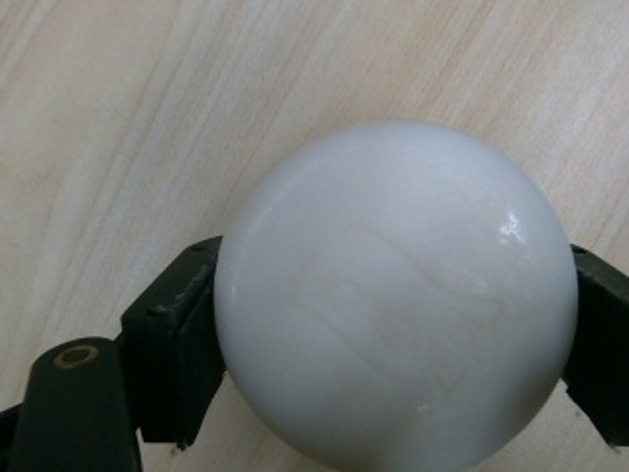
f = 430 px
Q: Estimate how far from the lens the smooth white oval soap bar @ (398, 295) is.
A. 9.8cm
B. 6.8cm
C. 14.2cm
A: B
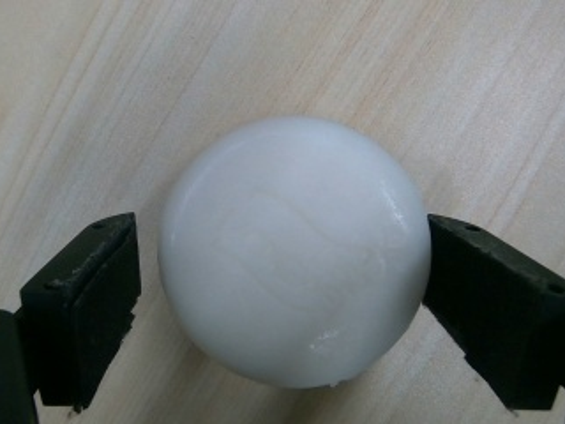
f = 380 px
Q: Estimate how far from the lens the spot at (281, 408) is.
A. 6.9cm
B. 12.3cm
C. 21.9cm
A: B
